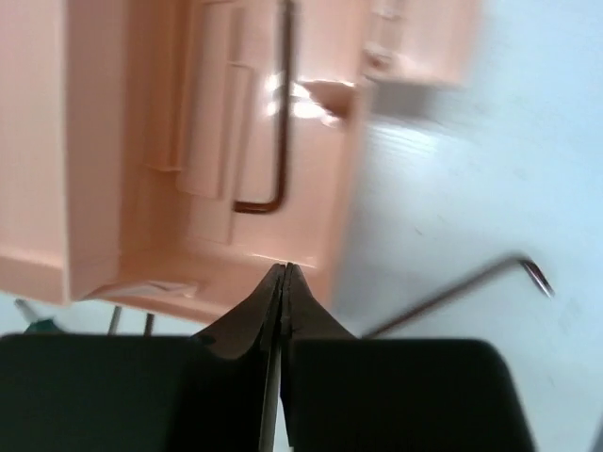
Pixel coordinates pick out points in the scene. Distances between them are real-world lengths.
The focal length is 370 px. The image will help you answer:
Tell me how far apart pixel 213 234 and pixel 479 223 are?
9.21 inches

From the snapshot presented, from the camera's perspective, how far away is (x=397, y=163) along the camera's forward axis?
1.018ft

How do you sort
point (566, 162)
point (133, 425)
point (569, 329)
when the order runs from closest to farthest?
point (133, 425) → point (566, 162) → point (569, 329)

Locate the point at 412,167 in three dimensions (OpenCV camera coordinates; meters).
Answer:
(0.092, -0.054, 0.309)

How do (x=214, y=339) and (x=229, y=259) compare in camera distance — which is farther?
(x=229, y=259)

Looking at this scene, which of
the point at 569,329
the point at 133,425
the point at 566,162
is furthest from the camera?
the point at 569,329

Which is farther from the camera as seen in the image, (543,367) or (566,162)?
(543,367)

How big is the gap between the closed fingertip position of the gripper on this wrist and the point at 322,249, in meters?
0.19

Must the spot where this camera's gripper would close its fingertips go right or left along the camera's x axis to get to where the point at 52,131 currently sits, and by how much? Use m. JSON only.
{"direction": "left", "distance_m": 0.139}

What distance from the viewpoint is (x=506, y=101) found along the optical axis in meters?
0.29

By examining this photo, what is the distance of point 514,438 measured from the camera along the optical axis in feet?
0.10

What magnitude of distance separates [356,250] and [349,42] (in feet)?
0.57

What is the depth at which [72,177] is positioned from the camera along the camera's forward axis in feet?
0.60

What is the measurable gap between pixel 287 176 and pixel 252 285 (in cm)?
9.9

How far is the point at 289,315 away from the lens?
9.2 centimetres

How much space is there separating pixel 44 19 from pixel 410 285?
315mm

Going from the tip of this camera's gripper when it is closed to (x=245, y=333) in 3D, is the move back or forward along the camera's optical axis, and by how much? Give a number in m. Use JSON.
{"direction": "back", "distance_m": 0.070}

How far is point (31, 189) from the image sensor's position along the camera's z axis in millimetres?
224

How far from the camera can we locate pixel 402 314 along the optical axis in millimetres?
333

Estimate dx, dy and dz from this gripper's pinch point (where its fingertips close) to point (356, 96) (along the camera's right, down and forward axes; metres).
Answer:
(0.038, -0.095, 0.065)

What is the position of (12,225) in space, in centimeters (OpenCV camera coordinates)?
(-18.6, -0.4, 23.4)

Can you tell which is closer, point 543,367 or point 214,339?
point 214,339

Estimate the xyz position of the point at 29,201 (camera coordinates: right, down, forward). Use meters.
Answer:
(-0.169, -0.019, 0.227)

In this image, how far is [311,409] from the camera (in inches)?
1.18

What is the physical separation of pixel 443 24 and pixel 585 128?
16.5cm

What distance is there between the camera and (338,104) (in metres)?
0.28

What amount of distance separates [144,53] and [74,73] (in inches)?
6.39
